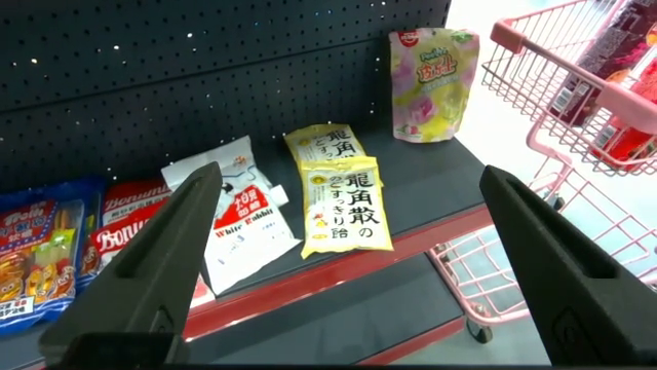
Seen from the camera, the spot at (x=169, y=96) lies at a depth of 0.527 m.
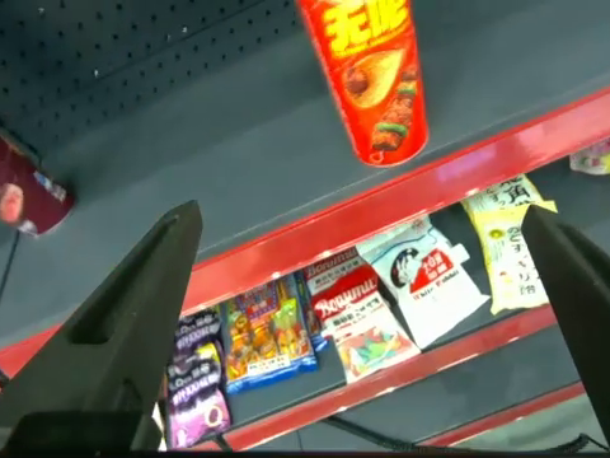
Seen from the camera, the spot at (x=483, y=272) lies at a depth of 0.671 m.
